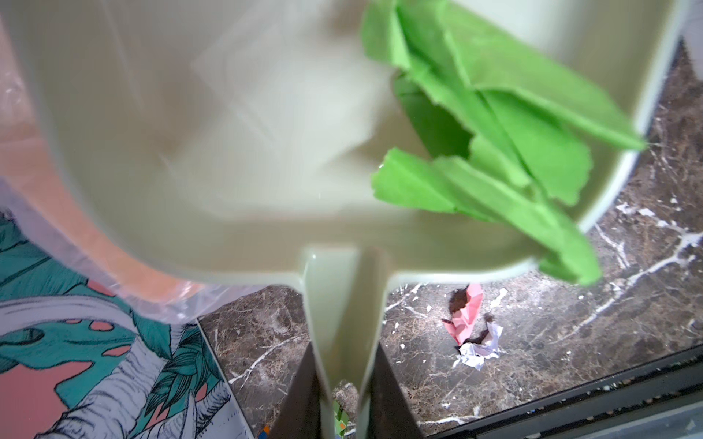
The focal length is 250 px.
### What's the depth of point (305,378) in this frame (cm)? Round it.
8 centimeters

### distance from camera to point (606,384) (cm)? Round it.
32 centimeters

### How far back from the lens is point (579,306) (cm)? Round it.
32 centimeters

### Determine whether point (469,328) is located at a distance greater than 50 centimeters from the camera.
nope

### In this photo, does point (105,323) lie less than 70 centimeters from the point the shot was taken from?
yep

